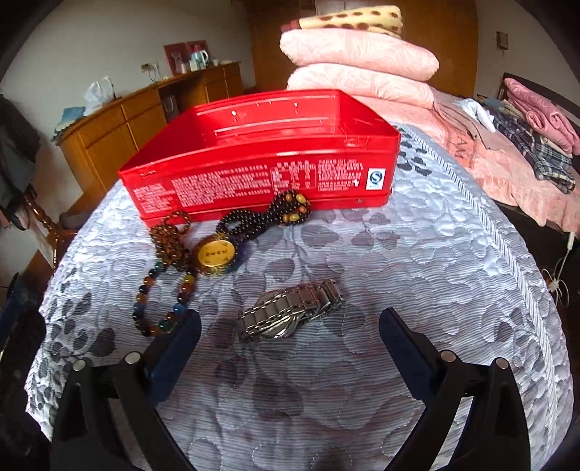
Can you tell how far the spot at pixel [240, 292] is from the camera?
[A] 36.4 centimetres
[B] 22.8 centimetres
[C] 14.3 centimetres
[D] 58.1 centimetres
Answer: C
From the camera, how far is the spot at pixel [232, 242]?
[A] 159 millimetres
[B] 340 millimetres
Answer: A
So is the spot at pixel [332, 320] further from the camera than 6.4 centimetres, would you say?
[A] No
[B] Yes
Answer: B
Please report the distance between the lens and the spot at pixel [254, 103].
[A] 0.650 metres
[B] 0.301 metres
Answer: B
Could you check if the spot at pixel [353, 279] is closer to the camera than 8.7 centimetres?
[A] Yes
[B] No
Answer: B
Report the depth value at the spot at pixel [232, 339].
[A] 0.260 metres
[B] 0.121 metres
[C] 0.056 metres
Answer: B
